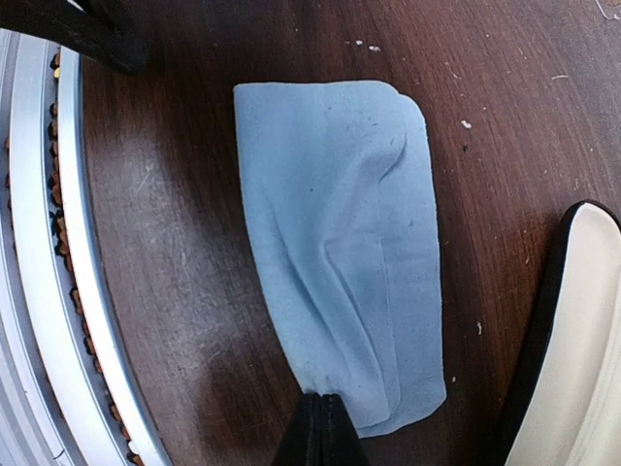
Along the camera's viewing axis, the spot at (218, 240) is 11.0 cm out.
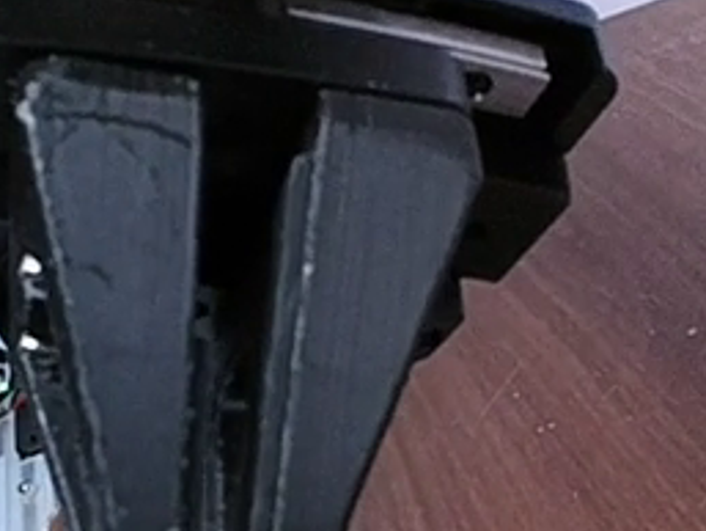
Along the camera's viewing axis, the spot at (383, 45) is 10.7 cm out.
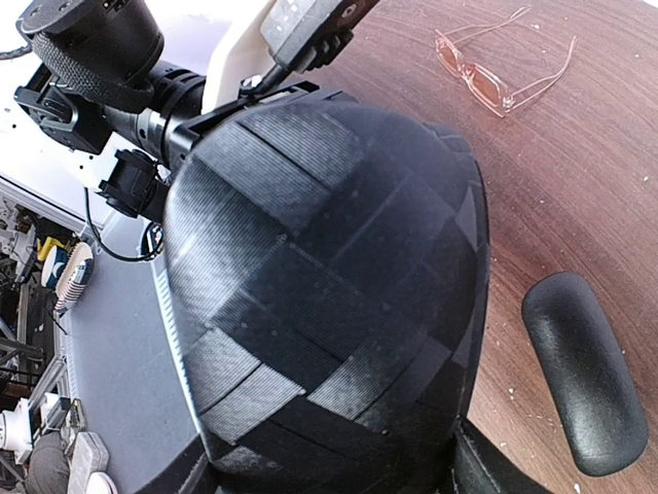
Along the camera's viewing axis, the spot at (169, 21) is 48.0 cm out.
